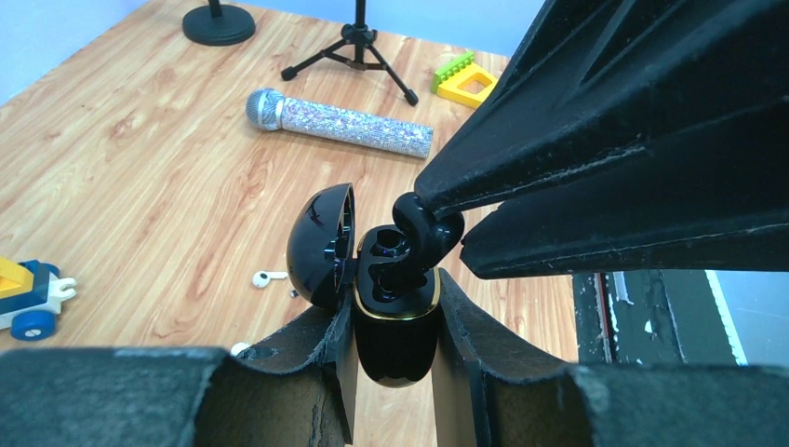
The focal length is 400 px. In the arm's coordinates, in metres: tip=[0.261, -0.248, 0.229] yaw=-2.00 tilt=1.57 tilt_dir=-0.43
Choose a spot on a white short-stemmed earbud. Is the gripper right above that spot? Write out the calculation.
White short-stemmed earbud: at (264, 277)
Going straight down, the gripper lands at: (383, 422)
Gap right in the picture ≈ -0.118 m
Gap up in the picture ≈ 0.123 m
Picture right, in the arm's axes = (cos(yaw), sin(yaw)) = (cos(-2.00), sin(-2.00)) = (-0.416, -0.909)
Picture up, in the arm's axes = (-sin(yaw), cos(yaw)) = (0.909, -0.416)
Move = gap right · picture right + gap up · picture up = -0.118 · (-0.416, -0.909) + 0.123 · (0.909, -0.416) = (0.161, 0.056) m
Target = tip + move = (0.261, -0.248) + (0.161, 0.056) = (0.422, -0.192) m
Length of the move = √(0.161² + 0.056²) = 0.170 m
Lined up (within 0.02 m)? 0.170 ≥ 0.02, so no
